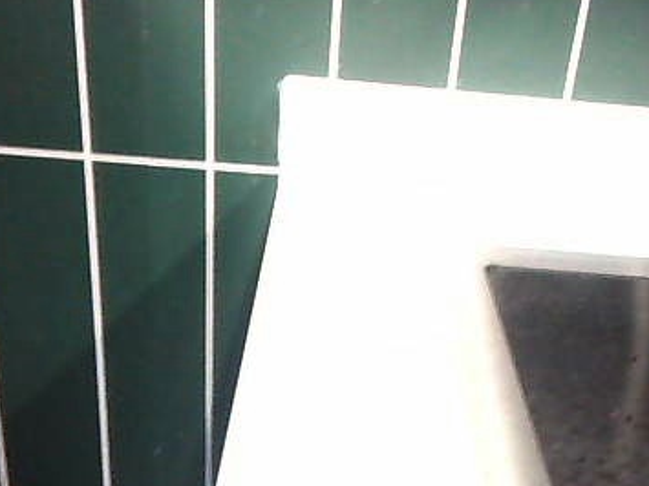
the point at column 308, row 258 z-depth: 42.6 cm
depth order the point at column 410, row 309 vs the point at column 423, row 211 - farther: the point at column 423, row 211
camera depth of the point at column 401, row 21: 52.2 cm
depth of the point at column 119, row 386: 64.0 cm
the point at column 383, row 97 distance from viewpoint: 54.1 cm
